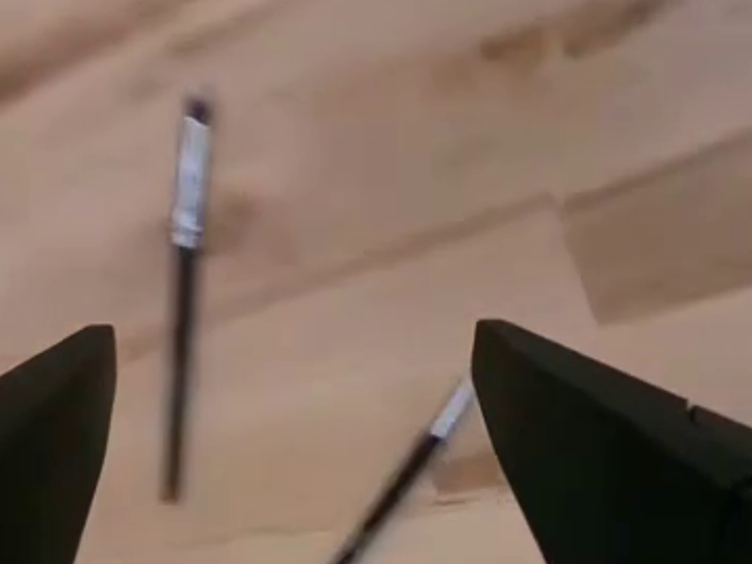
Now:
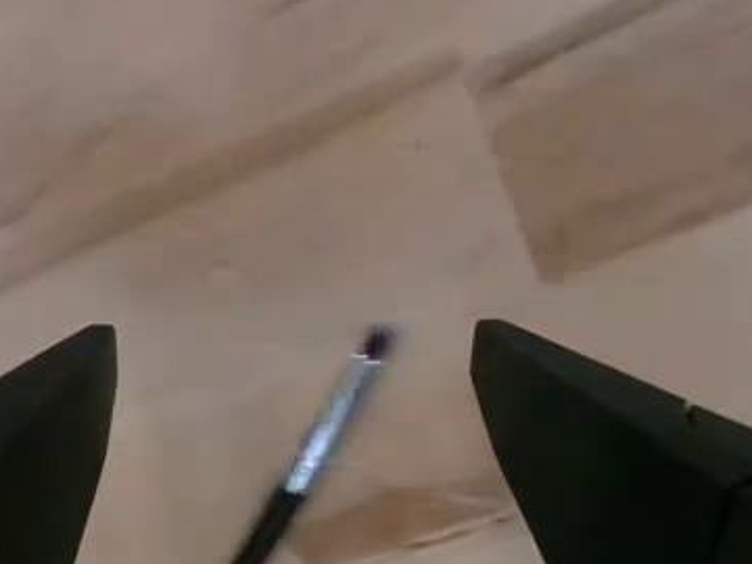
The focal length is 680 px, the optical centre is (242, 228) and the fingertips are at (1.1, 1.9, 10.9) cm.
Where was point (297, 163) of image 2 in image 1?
[455, 245]
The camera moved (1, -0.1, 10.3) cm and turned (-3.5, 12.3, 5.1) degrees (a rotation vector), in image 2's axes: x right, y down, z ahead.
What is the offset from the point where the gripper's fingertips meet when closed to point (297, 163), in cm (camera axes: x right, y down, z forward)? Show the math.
Same point in image 1: (455, 245)
Lens distortion: small, but the parallax is too slight for a reliable depth
Estimated depth ≈ 11.3 cm
Right of the camera = (x - centre x) × depth / focal length = (297 - 242) × 11.3 / 680 = 0.9 cm
Down from the camera = (y - centre y) × depth / focal length = (163 - 228) × 11.3 / 680 = -1.1 cm
Offset = (right, down, depth) - fingertips = (0.9, -1.1, 11.3) - (1.1, 1.9, 10.9) = (-0.2, -3.0, 0.4) cm
Would closing now pinch that exact spot? no
